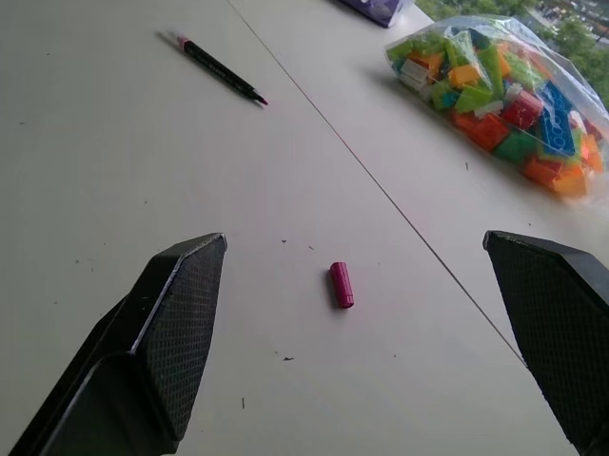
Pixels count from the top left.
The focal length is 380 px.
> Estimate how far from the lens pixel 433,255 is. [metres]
~0.333 m
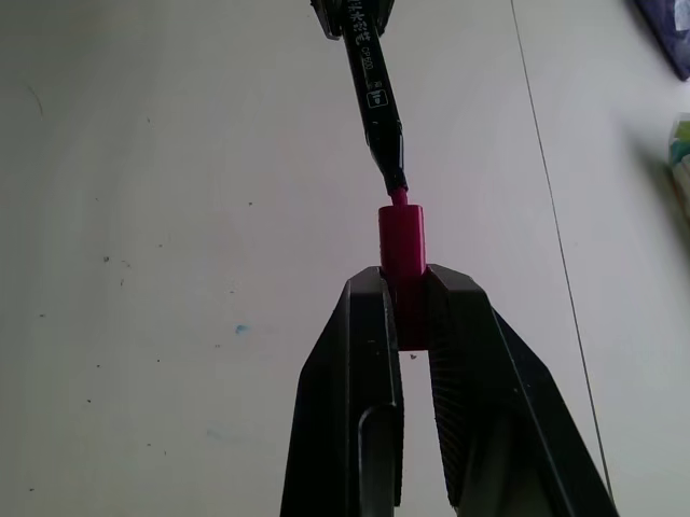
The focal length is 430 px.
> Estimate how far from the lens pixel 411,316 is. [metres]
~0.093 m
